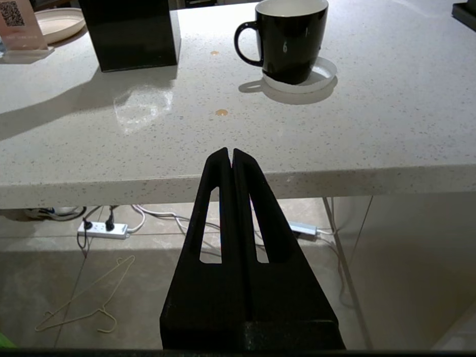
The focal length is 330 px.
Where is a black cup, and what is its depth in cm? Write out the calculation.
Pixel: (288, 25)
Opposite edges: (240, 24), (320, 44)
Apparent size = sqrt((320 - 240)^2 + (44 - 24)^2) = 82 px
Physical size: about 10.7 cm
Depth = focal length * physical size / apparent size = 330 * 10.7 / 82 = 43.1 cm
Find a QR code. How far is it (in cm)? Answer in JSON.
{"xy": [8, 7], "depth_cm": 56.4}
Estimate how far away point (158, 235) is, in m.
1.377
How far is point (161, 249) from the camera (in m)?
1.329
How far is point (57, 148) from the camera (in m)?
0.387
